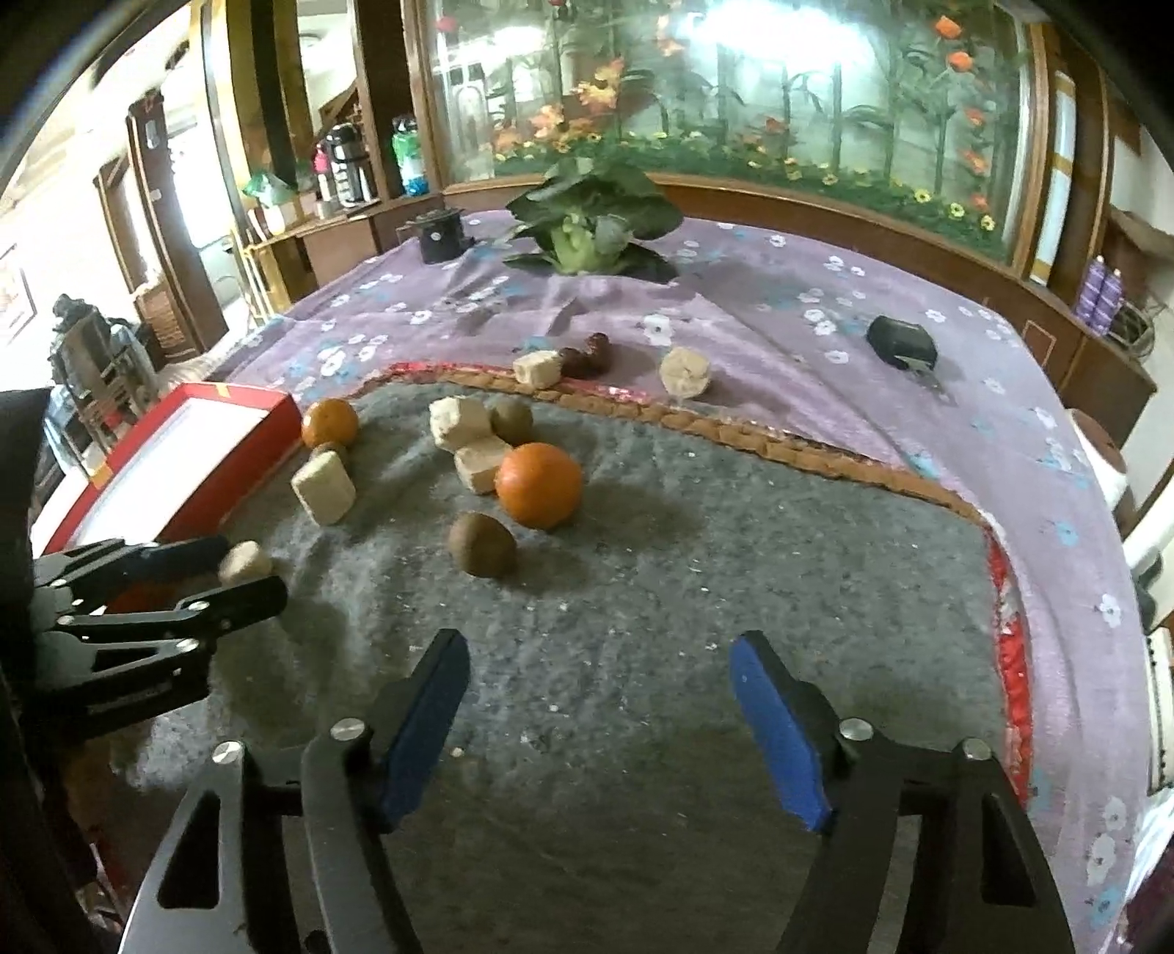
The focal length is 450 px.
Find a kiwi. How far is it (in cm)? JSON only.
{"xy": [483, 543], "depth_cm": 16.1}
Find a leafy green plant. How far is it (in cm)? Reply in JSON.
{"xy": [587, 213], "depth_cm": 31.7}
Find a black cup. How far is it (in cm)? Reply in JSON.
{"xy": [439, 235], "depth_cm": 43.8}
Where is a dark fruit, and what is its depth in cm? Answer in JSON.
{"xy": [595, 354], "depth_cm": 25.5}
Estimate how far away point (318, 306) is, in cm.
41.6
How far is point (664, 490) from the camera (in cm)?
19.5
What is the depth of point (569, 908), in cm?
9.6
